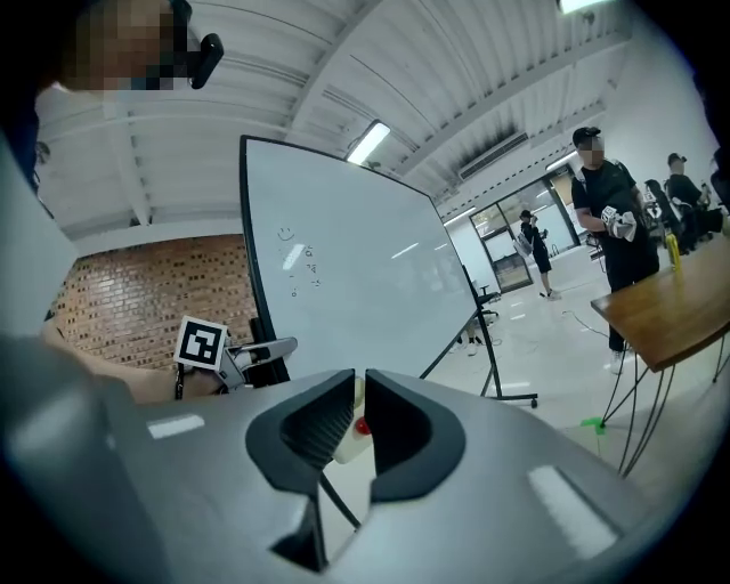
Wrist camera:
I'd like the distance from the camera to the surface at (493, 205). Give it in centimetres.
roughly 348.7 centimetres
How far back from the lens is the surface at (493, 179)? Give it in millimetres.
roughly 2909 millimetres
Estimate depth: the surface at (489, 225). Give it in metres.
roughly 3.654 metres
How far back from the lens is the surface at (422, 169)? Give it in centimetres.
roughly 222.9 centimetres
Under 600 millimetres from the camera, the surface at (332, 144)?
no
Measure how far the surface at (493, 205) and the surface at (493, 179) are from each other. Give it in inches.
roughly 30.3 inches
